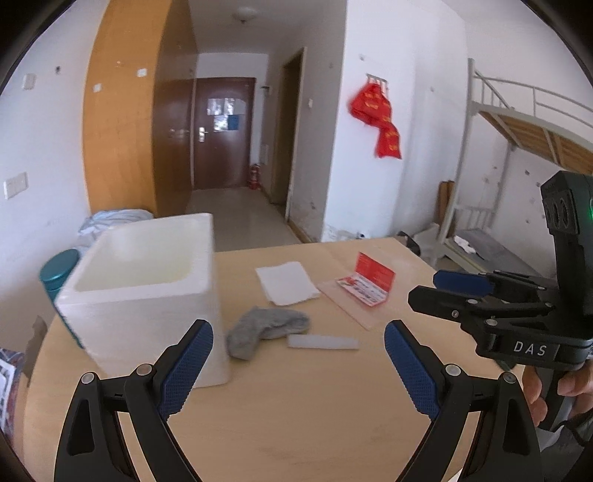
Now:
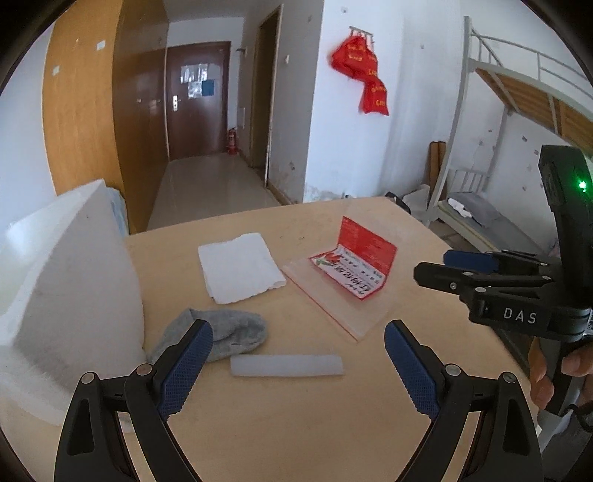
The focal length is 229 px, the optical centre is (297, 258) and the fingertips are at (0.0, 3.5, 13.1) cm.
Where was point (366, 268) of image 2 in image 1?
[374, 288]
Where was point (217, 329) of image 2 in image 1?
[278, 320]
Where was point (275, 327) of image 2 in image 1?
[315, 320]
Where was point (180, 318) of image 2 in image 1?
[248, 313]
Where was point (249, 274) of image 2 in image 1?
[295, 288]
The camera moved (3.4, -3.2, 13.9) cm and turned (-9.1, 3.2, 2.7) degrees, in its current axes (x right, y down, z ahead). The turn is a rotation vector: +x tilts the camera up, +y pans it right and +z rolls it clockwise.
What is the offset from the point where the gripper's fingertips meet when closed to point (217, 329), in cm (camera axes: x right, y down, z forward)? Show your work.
Match in image 1: (278, 320)
Lens distortion: too large to triangulate
Estimated depth ≈ 21.7 cm
Right of the camera ≈ -8.3 cm
Down from the camera ≈ 7.3 cm
From the fingertips = (right, down, depth) - fingertips = (-8.3, 7.3, 21.7) - (0.0, 3.5, 13.1) = (-8.3, 3.8, 8.6) cm
Between the fingers? no
